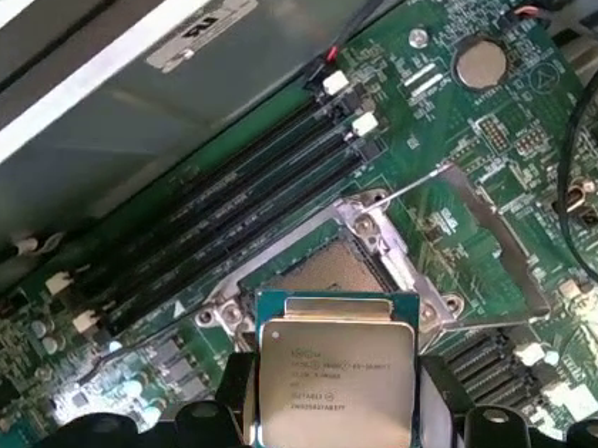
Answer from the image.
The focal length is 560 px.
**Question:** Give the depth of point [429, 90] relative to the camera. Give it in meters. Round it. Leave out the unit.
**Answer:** 0.24

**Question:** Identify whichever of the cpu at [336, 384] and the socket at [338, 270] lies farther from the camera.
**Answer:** socket

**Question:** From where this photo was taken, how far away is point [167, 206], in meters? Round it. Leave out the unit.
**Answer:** 0.25

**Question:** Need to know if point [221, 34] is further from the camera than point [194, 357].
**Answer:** no

